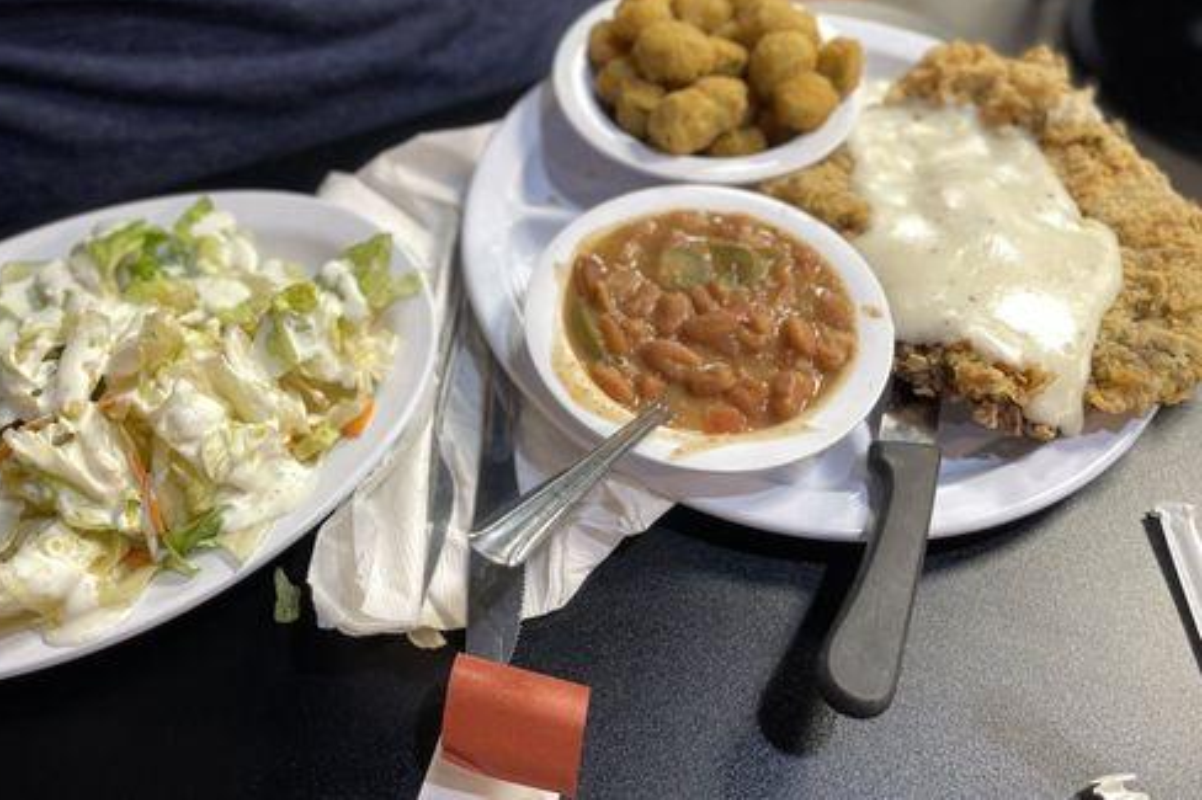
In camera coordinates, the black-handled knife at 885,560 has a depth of 43.8 centimeters.
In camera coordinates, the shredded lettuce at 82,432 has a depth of 44.3 centimeters.
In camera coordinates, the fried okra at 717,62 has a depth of 58.3 centimeters.
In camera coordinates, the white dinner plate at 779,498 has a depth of 47.2 centimeters.
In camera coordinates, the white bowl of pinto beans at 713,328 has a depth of 48.7 centimeters.
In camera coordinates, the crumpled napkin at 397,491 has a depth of 47.9 centimeters.
